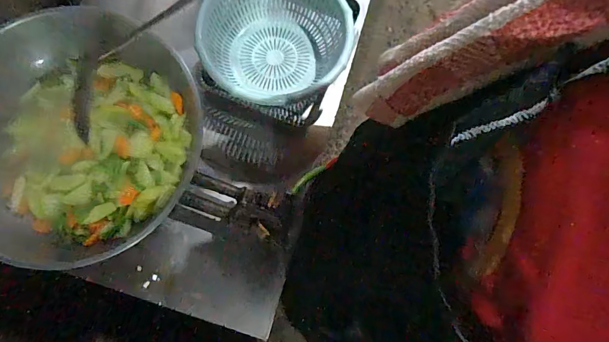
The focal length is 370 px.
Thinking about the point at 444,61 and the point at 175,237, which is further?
the point at 175,237

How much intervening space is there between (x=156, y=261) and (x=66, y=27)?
41.5cm

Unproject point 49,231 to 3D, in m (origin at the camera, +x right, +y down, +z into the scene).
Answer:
(-0.380, 0.091, 0.521)

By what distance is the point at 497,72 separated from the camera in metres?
0.224

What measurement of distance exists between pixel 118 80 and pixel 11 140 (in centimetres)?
20.1

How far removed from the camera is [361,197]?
0.708m

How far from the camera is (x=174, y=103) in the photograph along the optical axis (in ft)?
1.891

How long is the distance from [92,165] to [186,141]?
143 mm

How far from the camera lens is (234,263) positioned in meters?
0.685

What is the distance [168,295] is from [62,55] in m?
0.439

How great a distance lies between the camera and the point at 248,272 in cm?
68.4

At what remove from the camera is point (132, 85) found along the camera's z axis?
58.6cm

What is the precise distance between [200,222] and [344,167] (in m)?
0.290

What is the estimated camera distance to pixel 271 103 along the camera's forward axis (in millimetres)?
649

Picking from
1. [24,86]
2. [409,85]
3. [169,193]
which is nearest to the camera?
[409,85]

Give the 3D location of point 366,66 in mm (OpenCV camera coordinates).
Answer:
(234, -404, 1490)

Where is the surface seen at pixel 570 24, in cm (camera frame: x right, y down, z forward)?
(12.5, -6.9, 19.0)

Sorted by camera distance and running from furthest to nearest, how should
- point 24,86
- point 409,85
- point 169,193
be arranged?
point 24,86 > point 169,193 > point 409,85

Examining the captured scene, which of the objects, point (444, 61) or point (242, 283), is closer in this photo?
point (444, 61)

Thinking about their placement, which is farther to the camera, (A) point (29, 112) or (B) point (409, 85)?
(A) point (29, 112)

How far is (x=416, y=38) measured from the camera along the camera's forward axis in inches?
11.35

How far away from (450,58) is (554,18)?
0.175 feet

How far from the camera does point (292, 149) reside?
740 mm
